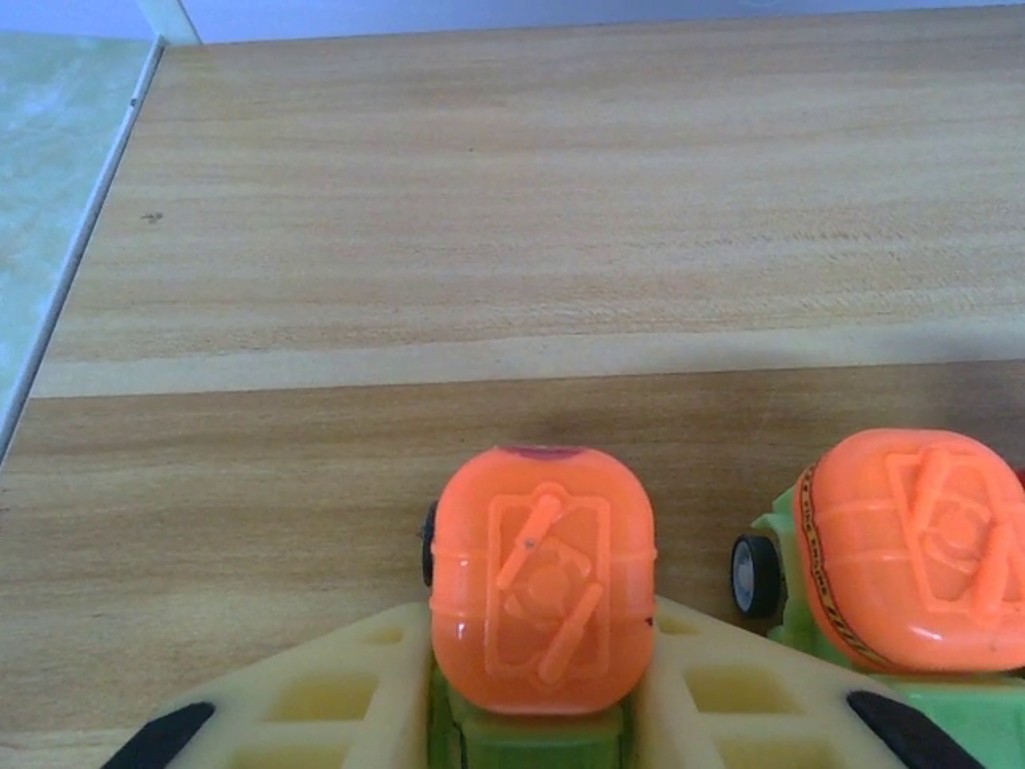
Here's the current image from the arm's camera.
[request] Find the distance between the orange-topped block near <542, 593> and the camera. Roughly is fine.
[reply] 6 cm
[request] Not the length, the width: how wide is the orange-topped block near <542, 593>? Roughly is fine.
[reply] 2 cm
